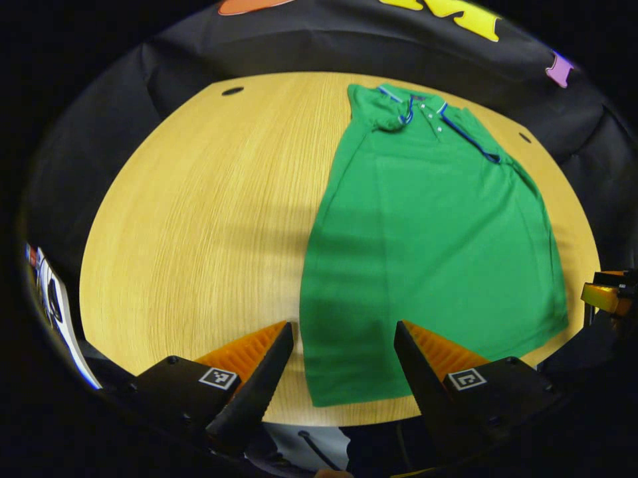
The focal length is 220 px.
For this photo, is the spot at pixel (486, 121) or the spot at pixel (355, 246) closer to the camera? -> the spot at pixel (355, 246)
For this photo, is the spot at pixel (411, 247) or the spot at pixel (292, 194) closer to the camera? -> the spot at pixel (411, 247)
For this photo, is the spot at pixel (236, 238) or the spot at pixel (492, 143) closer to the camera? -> the spot at pixel (236, 238)
